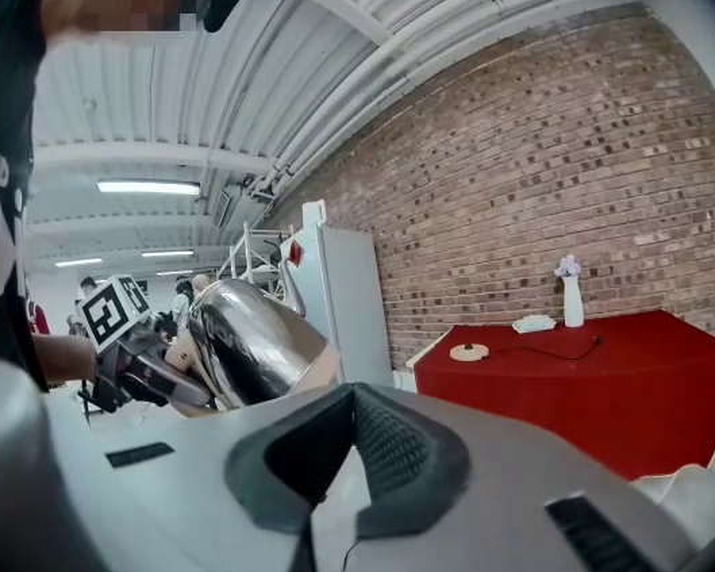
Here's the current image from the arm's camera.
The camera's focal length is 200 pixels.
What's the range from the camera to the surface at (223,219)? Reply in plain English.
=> From where the picture was taken, the surface at (223,219) is about 3.01 meters away.
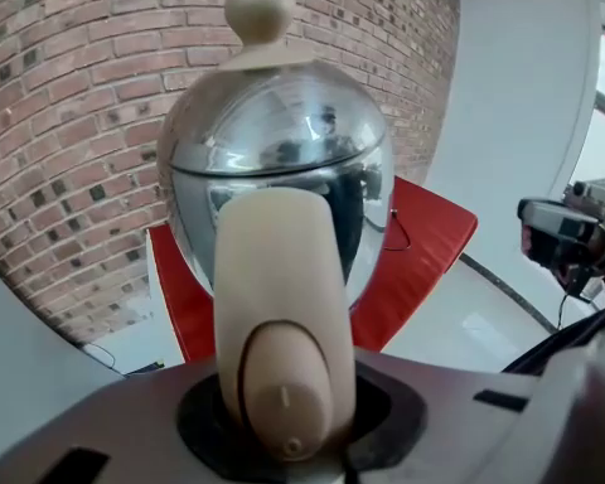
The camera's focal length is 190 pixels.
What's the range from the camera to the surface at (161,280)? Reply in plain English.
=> From where the picture was taken, the surface at (161,280) is about 0.36 meters away.
